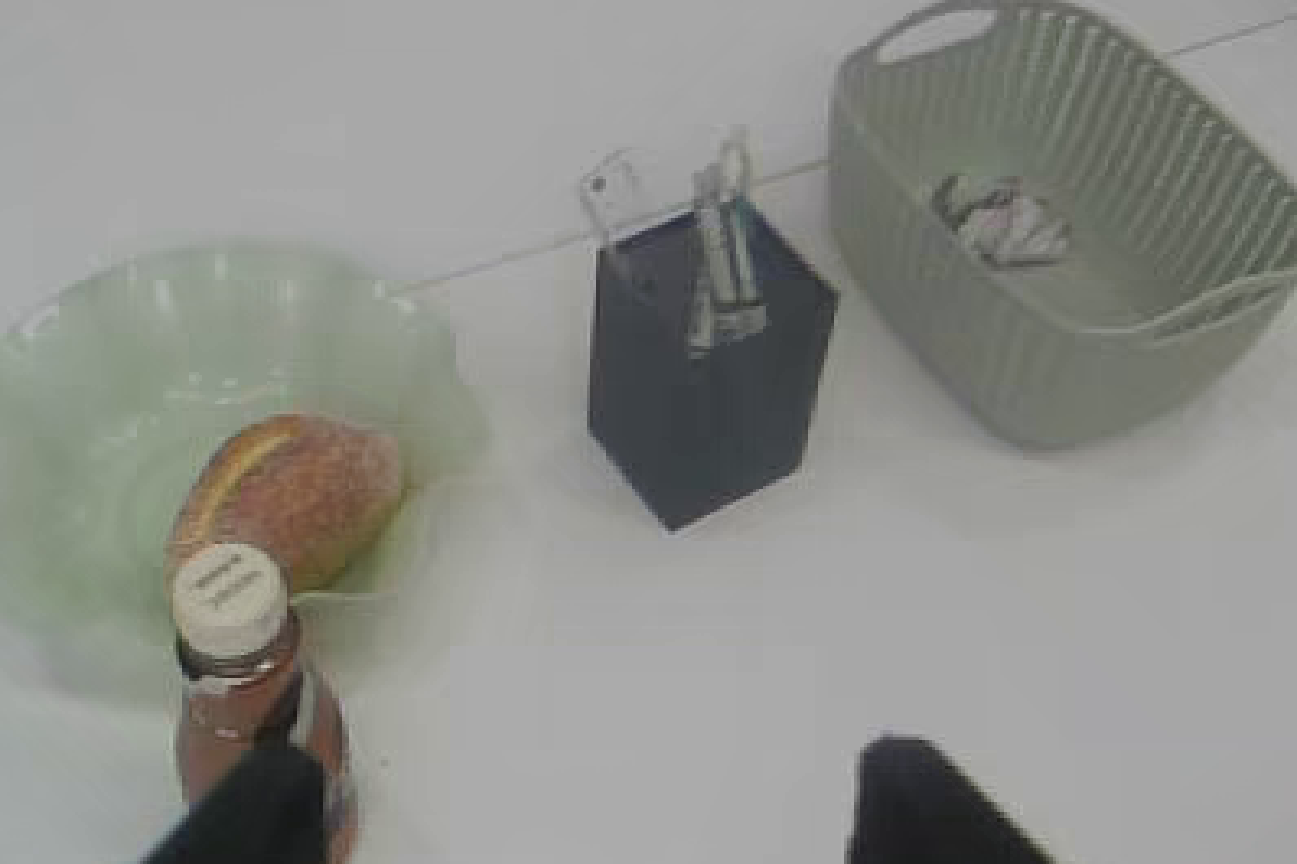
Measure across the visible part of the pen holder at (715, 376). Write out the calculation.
Physical span: about 9.5 cm
Opposite edges: (591, 362), (818, 377)
Span in the image = sqrt((818 - 591)^2 + (377 - 362)^2) = 227 px
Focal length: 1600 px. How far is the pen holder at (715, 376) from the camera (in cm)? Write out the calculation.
Depth = focal length * physical span / span in the image = 1600 * 9.5 / 227 = 67.0 cm
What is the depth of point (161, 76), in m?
0.87
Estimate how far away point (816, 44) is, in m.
0.90
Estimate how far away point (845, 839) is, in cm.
59.9
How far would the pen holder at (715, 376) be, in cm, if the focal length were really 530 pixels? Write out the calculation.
Depth = focal length * physical span / span in the image = 530 * 9.5 / 227 = 22.2 cm
